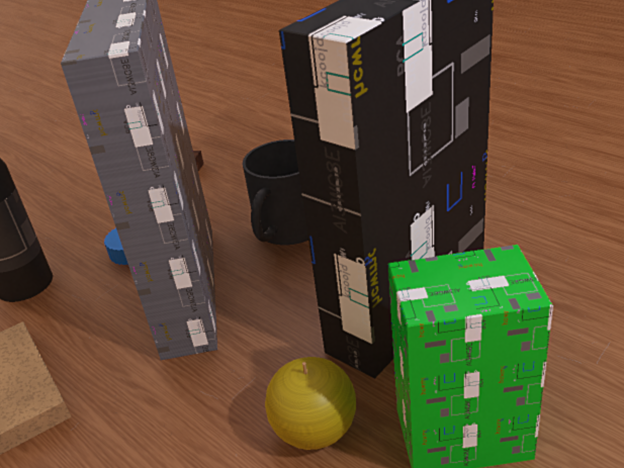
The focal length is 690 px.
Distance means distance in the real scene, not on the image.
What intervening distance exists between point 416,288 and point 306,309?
0.780 ft

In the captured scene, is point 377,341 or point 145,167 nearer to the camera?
point 145,167

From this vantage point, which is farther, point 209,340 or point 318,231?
point 209,340

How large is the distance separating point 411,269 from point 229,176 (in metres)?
0.48

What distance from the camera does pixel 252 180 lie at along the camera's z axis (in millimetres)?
724

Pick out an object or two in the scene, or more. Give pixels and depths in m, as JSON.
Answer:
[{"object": "mug", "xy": [275, 193], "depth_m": 0.719}, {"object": "box", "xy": [387, 148], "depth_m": 0.488}]

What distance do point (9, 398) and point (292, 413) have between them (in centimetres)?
25.7

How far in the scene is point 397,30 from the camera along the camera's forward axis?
1.488 ft

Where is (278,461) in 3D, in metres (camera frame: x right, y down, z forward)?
(-0.026, 0.174, 0.528)

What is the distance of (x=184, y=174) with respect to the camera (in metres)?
0.62

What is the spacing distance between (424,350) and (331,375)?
10.6 cm

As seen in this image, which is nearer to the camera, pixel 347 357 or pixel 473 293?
pixel 473 293

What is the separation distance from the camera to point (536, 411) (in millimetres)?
472

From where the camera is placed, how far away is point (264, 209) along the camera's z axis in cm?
73.7

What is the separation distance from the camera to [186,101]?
110.8cm

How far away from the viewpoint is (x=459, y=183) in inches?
23.43

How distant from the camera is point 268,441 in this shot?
1.786 feet

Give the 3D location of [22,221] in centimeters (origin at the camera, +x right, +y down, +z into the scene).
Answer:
(-29.2, -1.2, 69.9)
